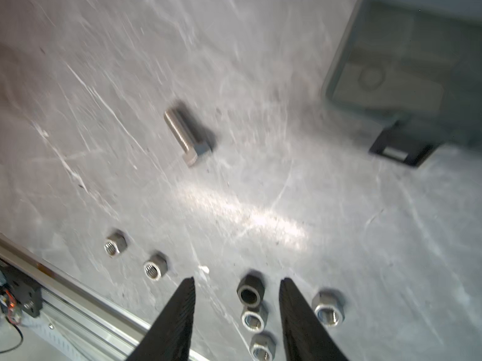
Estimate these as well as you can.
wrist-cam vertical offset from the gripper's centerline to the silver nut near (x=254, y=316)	down 13.4cm
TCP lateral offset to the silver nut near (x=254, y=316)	right 2.0cm
